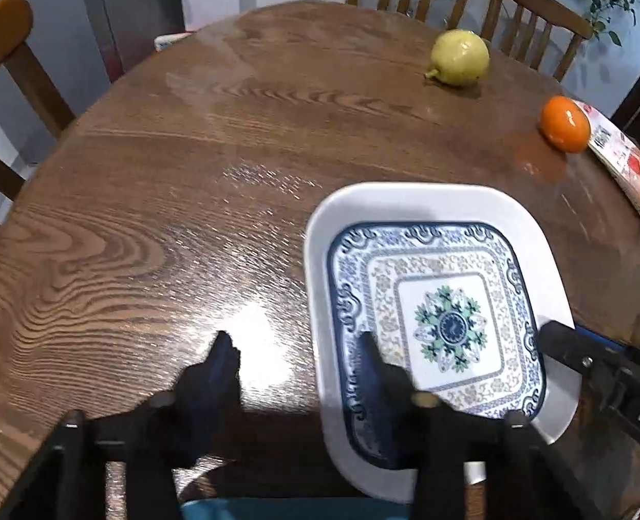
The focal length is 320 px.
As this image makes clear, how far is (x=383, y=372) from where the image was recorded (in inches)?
3.72

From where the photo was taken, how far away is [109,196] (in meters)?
0.159

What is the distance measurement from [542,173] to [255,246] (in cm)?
25.0

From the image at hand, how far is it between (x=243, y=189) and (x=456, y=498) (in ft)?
0.554

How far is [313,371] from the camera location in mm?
133

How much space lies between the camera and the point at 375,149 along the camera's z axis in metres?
0.198

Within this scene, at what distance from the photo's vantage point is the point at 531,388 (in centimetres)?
13.6

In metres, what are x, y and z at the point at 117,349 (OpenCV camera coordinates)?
(-0.096, 0.043, 0.124)

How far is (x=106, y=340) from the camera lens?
4.89 inches

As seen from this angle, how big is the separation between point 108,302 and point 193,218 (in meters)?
0.065

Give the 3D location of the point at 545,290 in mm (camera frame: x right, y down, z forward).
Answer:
(136, 18, 153)

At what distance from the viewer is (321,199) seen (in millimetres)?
174

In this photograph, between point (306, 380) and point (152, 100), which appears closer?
point (306, 380)

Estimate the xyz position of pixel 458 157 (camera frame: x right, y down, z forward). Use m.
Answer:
(0.103, -0.075, 0.208)

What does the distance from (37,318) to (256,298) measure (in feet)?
0.426

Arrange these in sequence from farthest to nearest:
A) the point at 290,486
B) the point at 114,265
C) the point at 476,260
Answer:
1. the point at 476,260
2. the point at 114,265
3. the point at 290,486

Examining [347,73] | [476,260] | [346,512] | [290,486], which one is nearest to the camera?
[346,512]

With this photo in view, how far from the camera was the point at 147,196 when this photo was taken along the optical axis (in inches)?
6.38

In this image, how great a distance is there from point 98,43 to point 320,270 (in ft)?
3.123

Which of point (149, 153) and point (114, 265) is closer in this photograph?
point (114, 265)

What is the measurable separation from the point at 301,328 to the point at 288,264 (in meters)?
0.033

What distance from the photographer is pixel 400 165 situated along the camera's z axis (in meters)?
0.194

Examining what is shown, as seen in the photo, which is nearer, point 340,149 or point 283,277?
point 283,277
